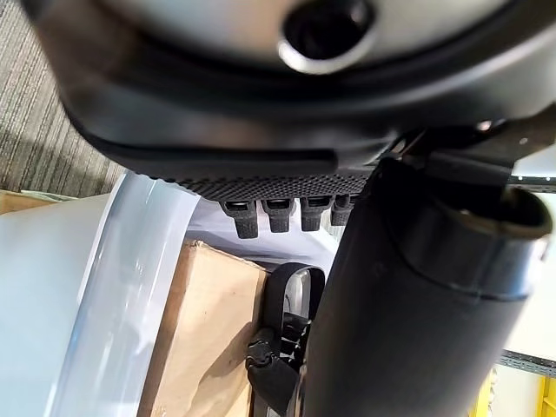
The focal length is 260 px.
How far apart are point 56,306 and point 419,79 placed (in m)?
0.180

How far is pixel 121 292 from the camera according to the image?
4.89 inches

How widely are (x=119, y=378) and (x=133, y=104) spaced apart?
12.9 cm

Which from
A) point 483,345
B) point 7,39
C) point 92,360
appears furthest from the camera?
point 7,39

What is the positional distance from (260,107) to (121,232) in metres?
0.107

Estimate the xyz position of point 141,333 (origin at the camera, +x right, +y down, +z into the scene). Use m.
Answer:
(-0.071, 0.054, 0.126)

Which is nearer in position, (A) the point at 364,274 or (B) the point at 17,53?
(A) the point at 364,274

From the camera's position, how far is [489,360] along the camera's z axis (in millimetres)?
61

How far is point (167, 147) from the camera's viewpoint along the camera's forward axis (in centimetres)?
6.4

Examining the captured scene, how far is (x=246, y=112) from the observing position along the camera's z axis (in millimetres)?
55

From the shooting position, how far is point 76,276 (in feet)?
0.434

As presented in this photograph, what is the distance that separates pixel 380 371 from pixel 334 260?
29 mm

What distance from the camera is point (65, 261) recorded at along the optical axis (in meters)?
0.140

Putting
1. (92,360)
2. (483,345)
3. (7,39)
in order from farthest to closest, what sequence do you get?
1. (7,39)
2. (92,360)
3. (483,345)

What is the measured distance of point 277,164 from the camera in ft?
0.212

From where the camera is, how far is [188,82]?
0.052m

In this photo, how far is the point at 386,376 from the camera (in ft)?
0.213

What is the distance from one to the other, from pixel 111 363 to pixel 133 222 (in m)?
0.065

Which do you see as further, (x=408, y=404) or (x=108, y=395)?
(x=108, y=395)

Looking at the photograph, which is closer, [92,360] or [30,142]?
[92,360]

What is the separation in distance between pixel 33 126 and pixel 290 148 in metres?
0.711

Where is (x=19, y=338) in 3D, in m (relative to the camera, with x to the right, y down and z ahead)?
(-0.146, 0.065, 0.141)

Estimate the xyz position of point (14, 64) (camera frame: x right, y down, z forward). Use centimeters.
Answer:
(-51.6, -28.9, 48.4)
